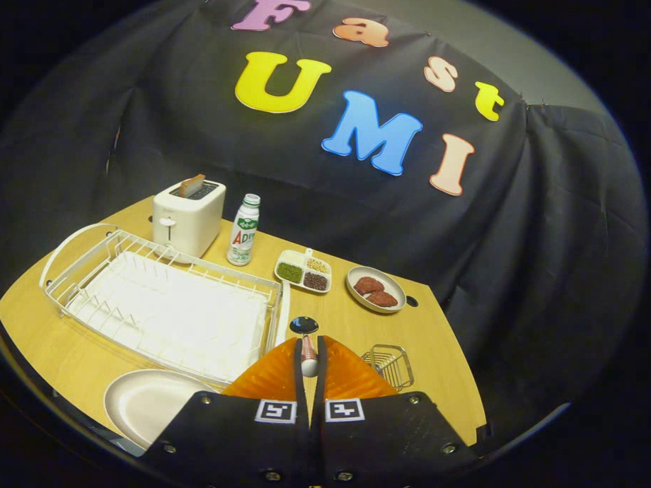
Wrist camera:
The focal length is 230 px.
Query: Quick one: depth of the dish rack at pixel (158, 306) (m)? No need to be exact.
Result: 0.33 m.
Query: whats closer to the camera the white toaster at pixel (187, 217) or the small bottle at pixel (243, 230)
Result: The white toaster.
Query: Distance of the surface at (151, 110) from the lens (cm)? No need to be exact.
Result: 53 cm.
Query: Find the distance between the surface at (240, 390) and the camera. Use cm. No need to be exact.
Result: 7 cm.
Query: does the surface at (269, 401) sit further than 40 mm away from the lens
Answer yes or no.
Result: Yes.
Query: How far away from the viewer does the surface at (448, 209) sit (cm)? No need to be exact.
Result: 88 cm.
